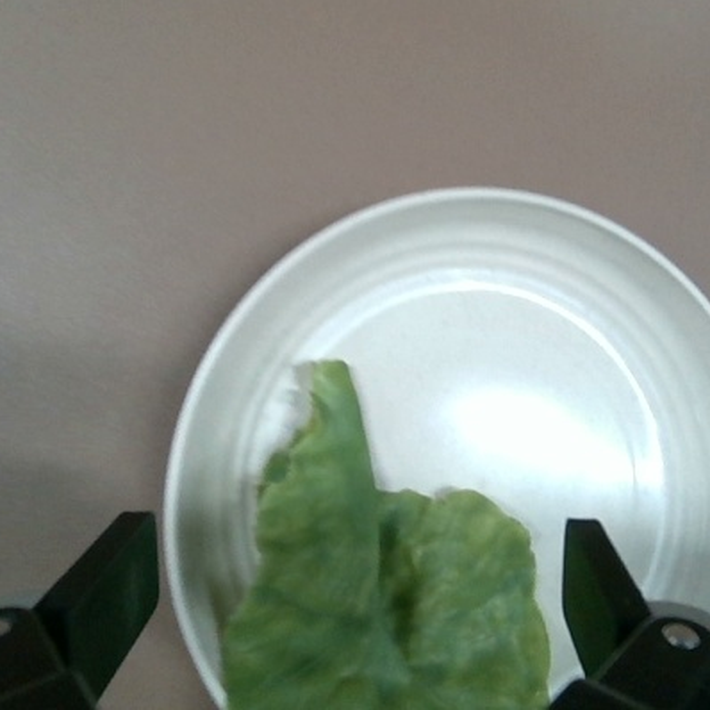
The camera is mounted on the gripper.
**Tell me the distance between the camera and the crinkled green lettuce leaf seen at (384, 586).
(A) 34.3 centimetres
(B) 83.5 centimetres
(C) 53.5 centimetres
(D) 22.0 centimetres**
D

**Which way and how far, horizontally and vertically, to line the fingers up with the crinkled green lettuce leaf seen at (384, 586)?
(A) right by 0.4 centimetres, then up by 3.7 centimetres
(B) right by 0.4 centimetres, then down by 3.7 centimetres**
B

